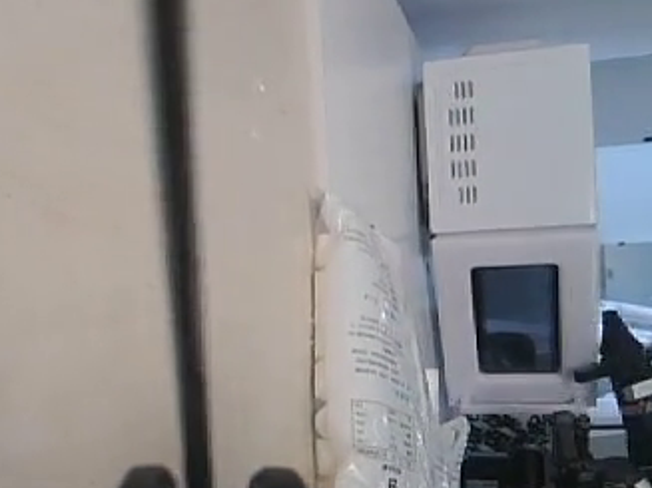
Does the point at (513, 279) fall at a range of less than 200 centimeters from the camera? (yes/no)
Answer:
Yes.
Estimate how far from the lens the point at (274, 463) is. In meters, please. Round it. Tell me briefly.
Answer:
The point at (274, 463) lies at roughly 0.60 meters from the camera.
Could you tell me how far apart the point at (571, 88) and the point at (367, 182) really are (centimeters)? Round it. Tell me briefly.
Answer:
Between the point at (571, 88) and the point at (367, 182), the distance is 60 centimeters.
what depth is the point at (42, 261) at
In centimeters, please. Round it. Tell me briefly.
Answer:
The z-distance from the camera to the point at (42, 261) is 33 centimeters.
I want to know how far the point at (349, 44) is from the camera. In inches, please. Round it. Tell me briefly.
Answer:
From the viewpoint of this photo, the point at (349, 44) is 38 inches away.
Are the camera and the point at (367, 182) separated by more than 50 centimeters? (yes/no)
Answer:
Yes.
